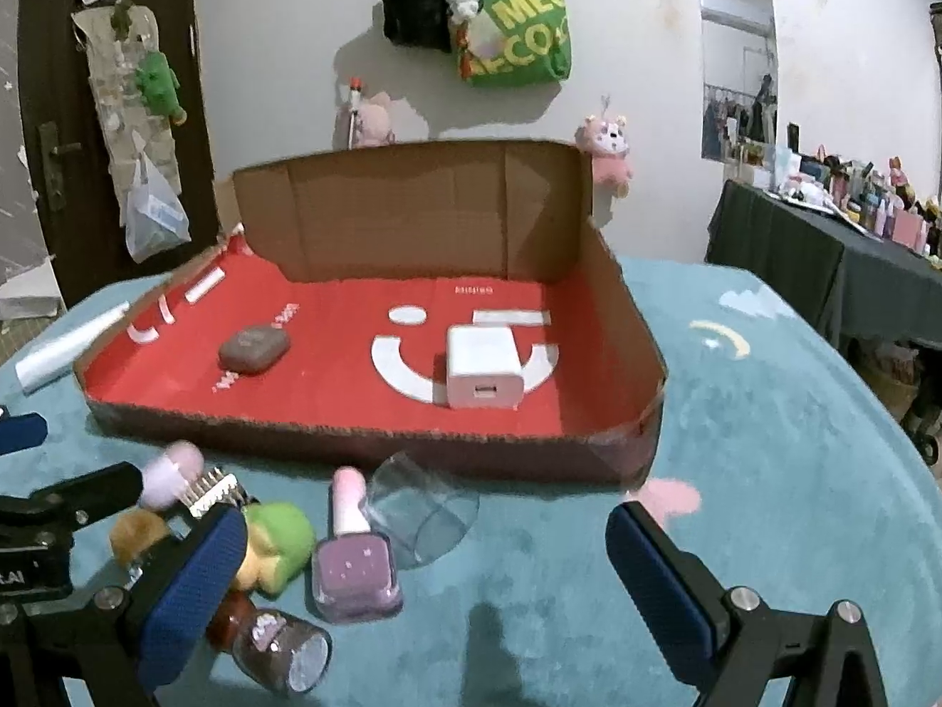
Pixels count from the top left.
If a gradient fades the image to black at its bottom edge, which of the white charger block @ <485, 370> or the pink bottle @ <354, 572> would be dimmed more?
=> the pink bottle
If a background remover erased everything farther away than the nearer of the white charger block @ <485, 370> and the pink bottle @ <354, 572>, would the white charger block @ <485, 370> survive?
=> no
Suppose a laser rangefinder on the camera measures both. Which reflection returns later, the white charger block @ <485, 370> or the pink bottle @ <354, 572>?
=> the white charger block
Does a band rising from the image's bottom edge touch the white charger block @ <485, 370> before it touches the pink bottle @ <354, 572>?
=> no
